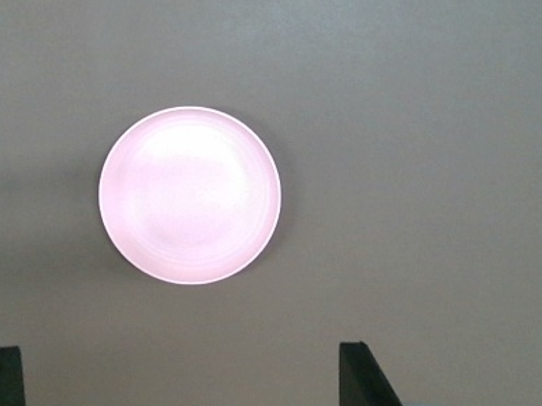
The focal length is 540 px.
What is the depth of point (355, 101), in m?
0.585
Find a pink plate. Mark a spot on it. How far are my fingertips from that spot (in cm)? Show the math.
Where the fingertips would meet: at (181, 354), depth ≈ 16.4 cm
Pink plate: at (190, 187), depth ≈ 59.2 cm
Forward = object depth - fingertip depth = 59.2 - 16.4 = 42.8 cm
Right of the fingertips ≈ -1.8 cm
Down from the fingertips ≈ -2.8 cm
Distance = √(forward² + right² + down²) = √(42.8² + (-1.8)² + (-2.8)²) = 42.9 cm
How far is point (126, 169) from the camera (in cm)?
58.4
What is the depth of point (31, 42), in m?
0.580
